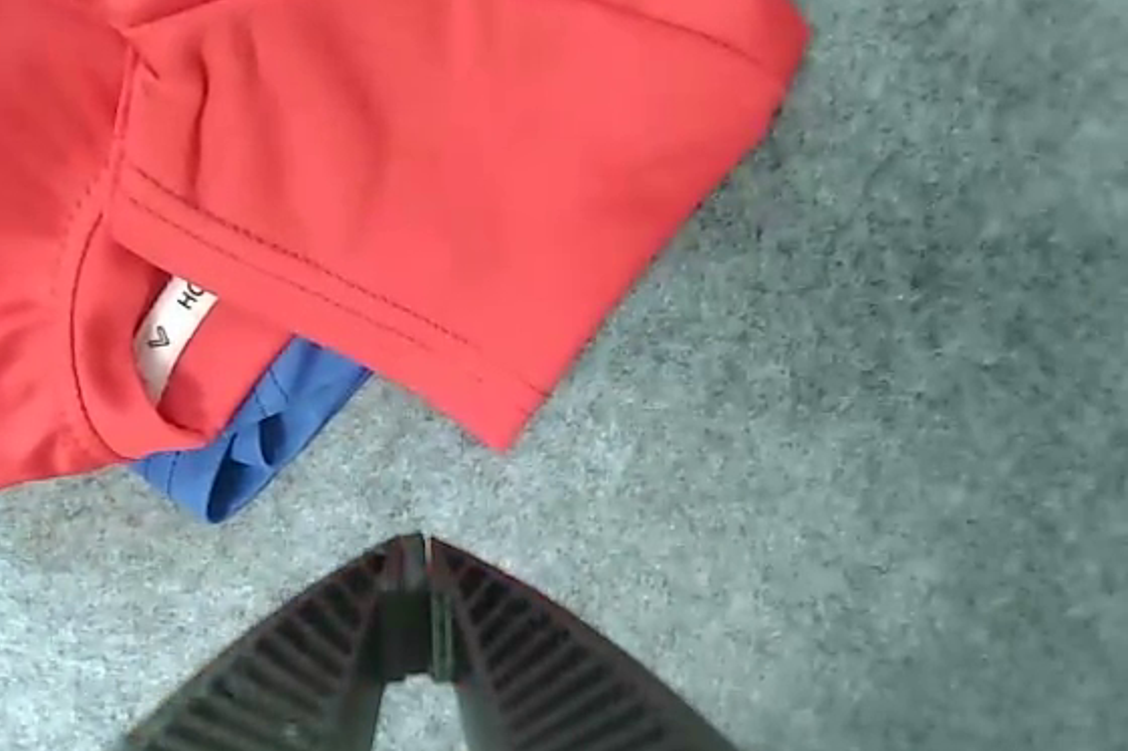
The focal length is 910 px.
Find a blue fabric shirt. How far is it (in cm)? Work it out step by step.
Pixel: (307, 387)
Endpoints: (172, 498), (349, 361)
Apparent span = sqrt((349 - 172)^2 + (498 - 361)^2) = 224 px
True span ≈ 5.3 cm
Depth = focal length * true span / apparent span = 910 * 5.3 / 224 = 21.5 cm
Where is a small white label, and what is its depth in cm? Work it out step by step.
Pixel: (186, 303)
Endpoints: (141, 323), (184, 348)
Apparent span = sqrt((184 - 141)^2 + (348 - 323)^2) = 50 px
True span ≈ 1.0 cm
Depth = focal length * true span / apparent span = 910 * 1.0 / 50 = 18.2 cm
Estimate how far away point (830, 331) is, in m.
0.211
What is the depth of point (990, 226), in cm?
20.5
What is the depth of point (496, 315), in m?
0.205
